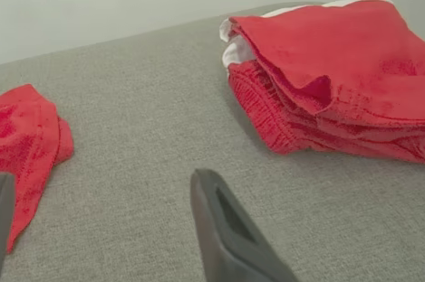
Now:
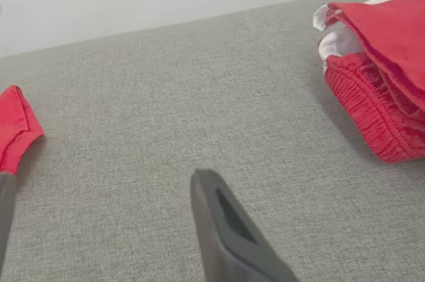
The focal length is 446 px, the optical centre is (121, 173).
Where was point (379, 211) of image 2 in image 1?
[272, 197]
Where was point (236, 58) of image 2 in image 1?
[158, 69]
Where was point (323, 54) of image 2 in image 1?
[225, 62]
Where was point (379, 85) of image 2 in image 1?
[269, 87]
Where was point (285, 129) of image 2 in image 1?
[197, 131]
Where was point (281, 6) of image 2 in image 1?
[203, 21]
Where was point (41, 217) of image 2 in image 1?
out of view
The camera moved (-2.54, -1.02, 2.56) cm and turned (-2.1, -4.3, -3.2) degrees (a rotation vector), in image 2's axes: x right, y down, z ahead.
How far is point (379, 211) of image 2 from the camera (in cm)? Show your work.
In image 1: (272, 197)
Lens distortion: small
With the camera's turn undone = (272, 197) rotated by (2.1, 4.3, 3.2) degrees = (309, 191)
Shift in x = 309 − 379 = -70 px
Pixels from centre = 309 − 121 = 188 px
Depth = (focal length × move right − pixels from centre × move ahead) / shift = (446 × (-2.54) − 188 × 2.56) / (-70) = (-1132.84 − 481.28) / (-70) = -1614.12 / (-70) = 23.1 cm
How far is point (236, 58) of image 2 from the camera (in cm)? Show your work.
In image 1: (158, 69)
Lens distortion: small
With the camera's turn undone = (158, 69) rotated by (2.1, 4.3, 3.2) degrees = (199, 54)
Shift in x = 199 − 236 = -37 px
Pixels from centre = 199 − 121 = 78 px
Depth = (focal length × move right − pixels from centre × move ahead) / shift = (446 × (-2.54) − 78 × 2.56) / (-37) = (-1132.84 − 199.68) / (-37) = -1332.52 / (-37) = 36.0 cm
